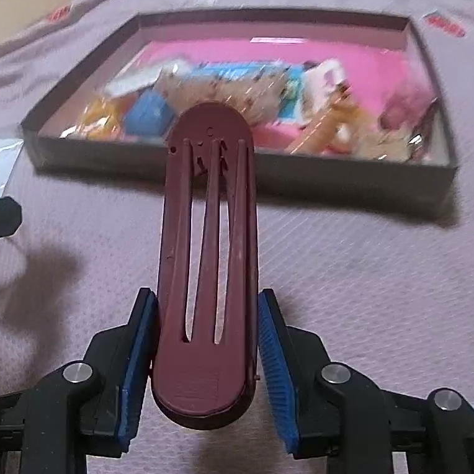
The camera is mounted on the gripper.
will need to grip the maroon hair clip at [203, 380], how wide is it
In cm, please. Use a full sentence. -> A gripper closing on the maroon hair clip at [203, 380] needs an opening of about 3.0cm.
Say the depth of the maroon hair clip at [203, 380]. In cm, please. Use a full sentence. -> Relative to the camera, the maroon hair clip at [203, 380] sits at a depth of 9.1cm.
